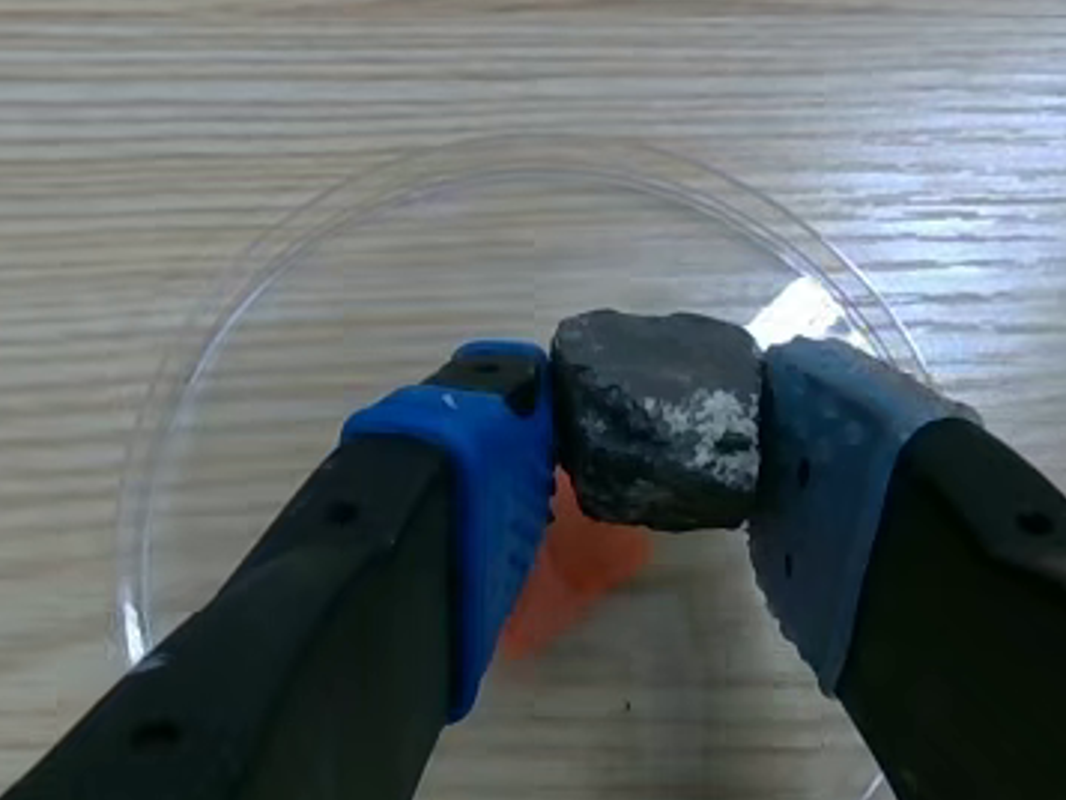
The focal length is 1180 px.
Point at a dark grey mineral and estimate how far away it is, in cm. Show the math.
Pixel: (655, 419)
Endpoints: (651, 529), (658, 317)
Size in the image = sqrt((658 - 651)**2 + (529 - 317)**2) = 212 px
Real size ~ 2.4 cm
Distance = focal length * real size / size in the image = 1180 * 2.4 / 212 = 13.4 cm
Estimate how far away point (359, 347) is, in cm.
13.8
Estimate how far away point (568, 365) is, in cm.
13.2
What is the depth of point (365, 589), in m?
0.094
